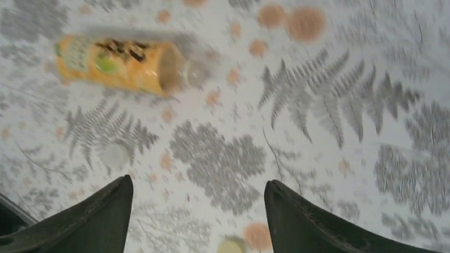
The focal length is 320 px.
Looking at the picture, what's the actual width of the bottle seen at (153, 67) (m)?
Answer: I'd put it at 0.056 meters.
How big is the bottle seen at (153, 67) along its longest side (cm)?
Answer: About 19.6 centimeters.
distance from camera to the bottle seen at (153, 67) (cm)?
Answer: 34.7 centimeters from the camera.
